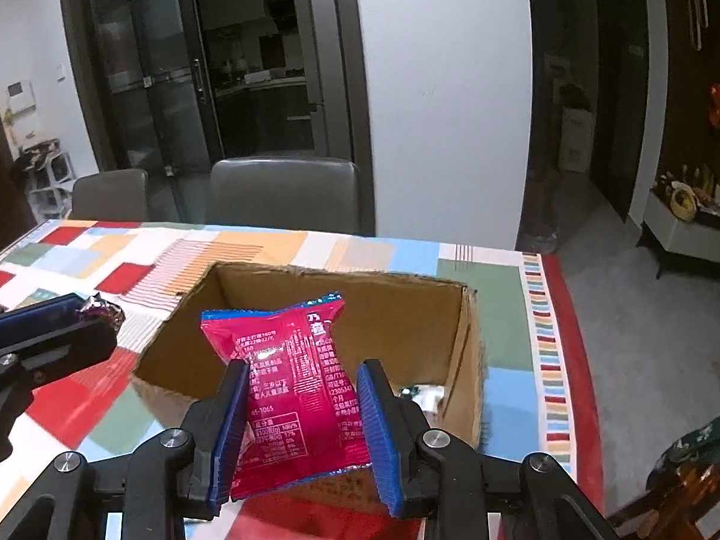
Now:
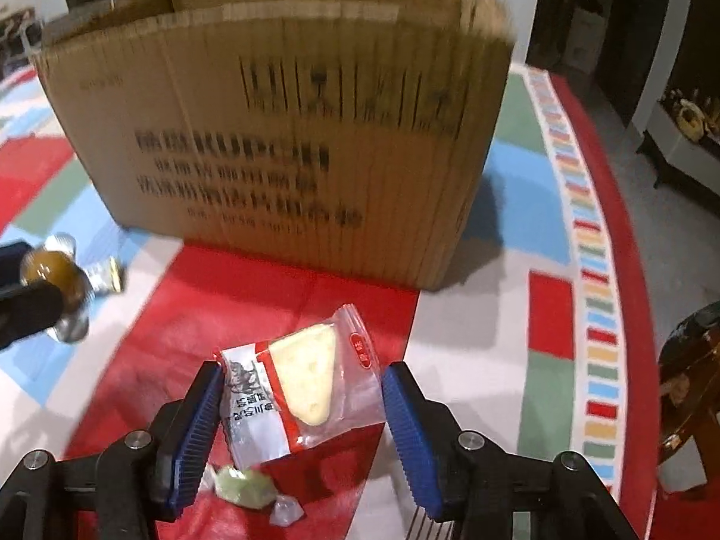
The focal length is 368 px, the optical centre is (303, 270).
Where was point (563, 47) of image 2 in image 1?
[557, 158]
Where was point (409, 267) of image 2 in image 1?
hidden
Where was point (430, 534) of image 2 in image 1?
out of view
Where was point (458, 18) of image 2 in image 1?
[454, 313]
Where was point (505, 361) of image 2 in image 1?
out of view
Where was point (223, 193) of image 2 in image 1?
hidden
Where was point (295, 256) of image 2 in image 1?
[332, 505]
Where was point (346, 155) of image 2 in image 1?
[367, 483]
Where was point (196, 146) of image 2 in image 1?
hidden
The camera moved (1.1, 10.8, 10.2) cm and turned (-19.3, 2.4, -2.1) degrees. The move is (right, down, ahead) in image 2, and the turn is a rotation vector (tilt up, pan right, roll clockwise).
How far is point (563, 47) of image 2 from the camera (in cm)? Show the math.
Same point in image 1: (557, 158)
Lens distortion: too large to triangulate
Estimated depth ≈ 213.7 cm
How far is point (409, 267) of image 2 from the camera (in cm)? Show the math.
Same point in image 1: hidden, so can't triangulate
Estimated depth ≈ 18.8 cm
